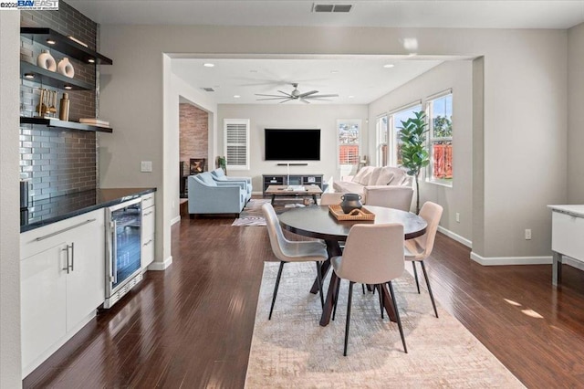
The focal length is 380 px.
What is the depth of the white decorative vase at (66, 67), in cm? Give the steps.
Edges: (66, 57), (66, 76)
True size ≈ 16.3 cm
Apparent size = 76 − 57 = 19 px
Depth = focal length × true size / apparent size = 380 × 16.3 / 19 = 326.0 cm
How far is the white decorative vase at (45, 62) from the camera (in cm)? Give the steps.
Edges: (47, 50), (47, 70)
True size ≈ 15.3 cm
Apparent size = 70 − 50 = 20 px
Depth = focal length × true size / apparent size = 380 × 15.3 / 20 = 290.7 cm
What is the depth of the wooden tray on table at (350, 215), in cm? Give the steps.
Edges: (330, 212), (373, 213)
True size ≈ 32.8 cm
Apparent size = √((373 − 330)² + (213 − 212)²) = 43 px
Depth = focal length × true size / apparent size = 380 × 32.8 / 43 = 289.9 cm
